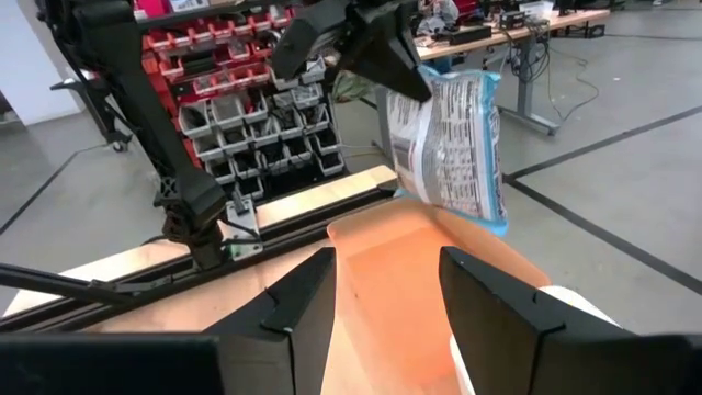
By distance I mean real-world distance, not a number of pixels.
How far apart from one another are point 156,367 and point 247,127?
6.988 feet

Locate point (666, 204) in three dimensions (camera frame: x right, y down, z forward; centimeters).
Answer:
(160.4, 2.5, 178.8)

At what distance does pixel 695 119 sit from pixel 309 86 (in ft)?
8.76

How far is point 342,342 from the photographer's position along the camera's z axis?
1.411 ft

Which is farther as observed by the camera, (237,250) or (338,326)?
(237,250)

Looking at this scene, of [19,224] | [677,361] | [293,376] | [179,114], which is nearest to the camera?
[677,361]

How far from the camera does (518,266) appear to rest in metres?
0.41

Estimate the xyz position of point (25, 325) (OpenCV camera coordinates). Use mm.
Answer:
(-500, 192, 535)

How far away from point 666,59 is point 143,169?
17.286ft

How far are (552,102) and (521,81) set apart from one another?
65.0cm

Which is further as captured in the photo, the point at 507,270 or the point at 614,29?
the point at 614,29

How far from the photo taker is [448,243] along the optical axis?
0.55 m

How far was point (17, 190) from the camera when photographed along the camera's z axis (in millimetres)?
3426

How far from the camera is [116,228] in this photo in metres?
2.45

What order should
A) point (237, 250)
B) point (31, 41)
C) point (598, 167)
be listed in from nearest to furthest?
point (237, 250) → point (598, 167) → point (31, 41)

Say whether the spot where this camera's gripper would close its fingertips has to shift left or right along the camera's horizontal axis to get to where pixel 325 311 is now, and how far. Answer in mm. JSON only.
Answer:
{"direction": "left", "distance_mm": 17}

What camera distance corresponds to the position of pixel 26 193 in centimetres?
329.9

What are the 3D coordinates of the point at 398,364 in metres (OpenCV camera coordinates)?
(0.051, 0.185, 0.394)

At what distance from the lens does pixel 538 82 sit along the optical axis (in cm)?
350.5

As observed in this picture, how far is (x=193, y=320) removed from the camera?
50.3 centimetres

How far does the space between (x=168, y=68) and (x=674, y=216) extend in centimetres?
268.9

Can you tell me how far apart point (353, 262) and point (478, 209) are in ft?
0.95

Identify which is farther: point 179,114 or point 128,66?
point 179,114

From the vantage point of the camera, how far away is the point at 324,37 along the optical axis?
0.23m

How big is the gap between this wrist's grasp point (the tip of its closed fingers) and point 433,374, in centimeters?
32.6

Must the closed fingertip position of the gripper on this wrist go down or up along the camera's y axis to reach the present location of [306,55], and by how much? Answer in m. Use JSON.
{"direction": "up", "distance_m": 0.110}

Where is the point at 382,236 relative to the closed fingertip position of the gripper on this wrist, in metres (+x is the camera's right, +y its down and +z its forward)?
(0.037, 0.041, 0.468)
